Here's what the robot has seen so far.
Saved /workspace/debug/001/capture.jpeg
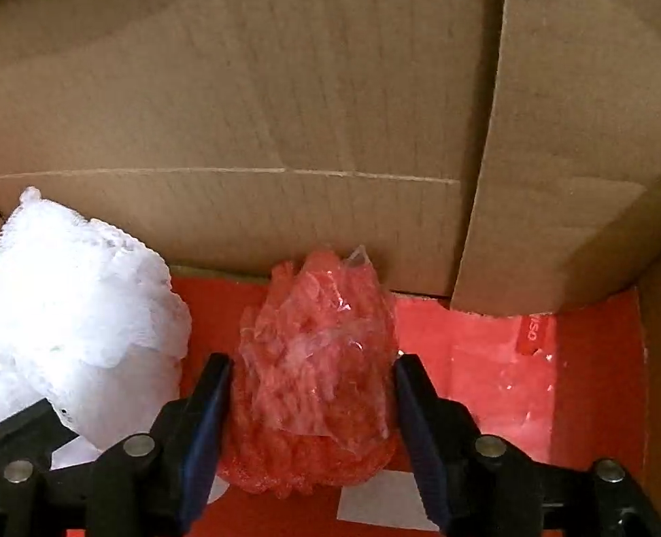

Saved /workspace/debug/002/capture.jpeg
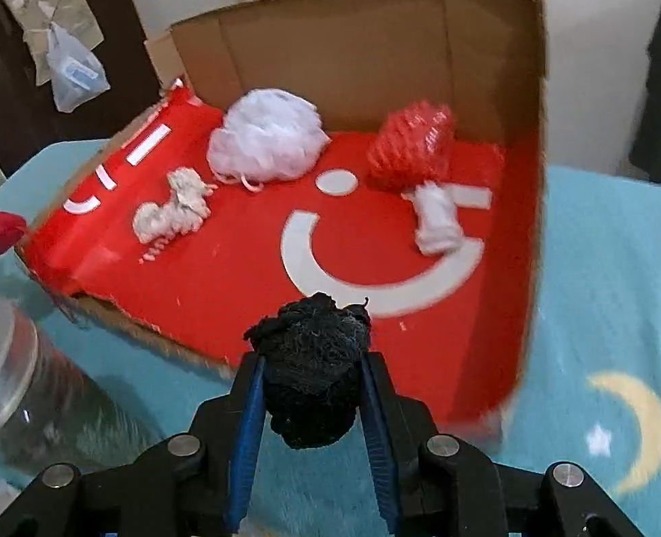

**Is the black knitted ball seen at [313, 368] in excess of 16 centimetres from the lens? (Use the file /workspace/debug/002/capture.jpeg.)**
No.

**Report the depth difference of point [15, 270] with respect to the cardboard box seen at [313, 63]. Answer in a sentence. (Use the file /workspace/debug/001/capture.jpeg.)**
The front-to-back separation from the cardboard box seen at [313, 63] back to point [15, 270] is 2.4 centimetres.

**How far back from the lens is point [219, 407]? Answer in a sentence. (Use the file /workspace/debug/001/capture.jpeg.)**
Seen from the camera, point [219, 407] lies at a depth of 9.7 centimetres.

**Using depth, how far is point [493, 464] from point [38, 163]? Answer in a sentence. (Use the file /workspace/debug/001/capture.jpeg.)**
The vector from point [493, 464] to point [38, 163] has a length of 15.8 centimetres.

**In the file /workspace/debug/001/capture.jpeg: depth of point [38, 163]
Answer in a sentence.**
Along the camera's viewing axis, point [38, 163] is 11.5 centimetres out.

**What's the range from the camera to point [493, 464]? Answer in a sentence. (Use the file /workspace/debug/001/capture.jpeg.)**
Looking through the camera, point [493, 464] is about 7.1 centimetres away.

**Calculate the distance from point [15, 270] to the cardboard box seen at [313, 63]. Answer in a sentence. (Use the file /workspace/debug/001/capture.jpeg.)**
The distance of point [15, 270] from the cardboard box seen at [313, 63] is about 9.9 centimetres.

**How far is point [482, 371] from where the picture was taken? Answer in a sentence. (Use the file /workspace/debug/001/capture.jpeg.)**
The estimated depth of point [482, 371] from the camera is 14.2 centimetres.

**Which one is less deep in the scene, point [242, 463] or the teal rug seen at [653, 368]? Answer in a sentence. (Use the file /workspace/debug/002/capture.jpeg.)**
Between point [242, 463] and the teal rug seen at [653, 368], the one closer to the camera is point [242, 463].

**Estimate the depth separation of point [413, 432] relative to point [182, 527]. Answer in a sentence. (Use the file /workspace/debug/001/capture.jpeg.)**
The depth offset of point [413, 432] relative to point [182, 527] is 3.2 centimetres.

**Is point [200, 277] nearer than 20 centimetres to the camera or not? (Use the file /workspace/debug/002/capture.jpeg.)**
No.

